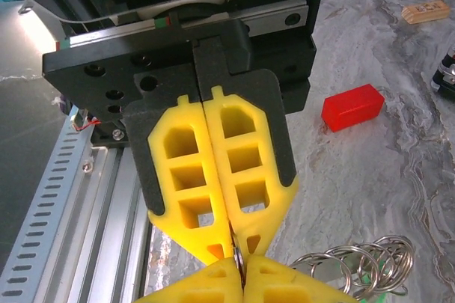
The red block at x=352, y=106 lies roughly 27.3 cm from the fingertips.
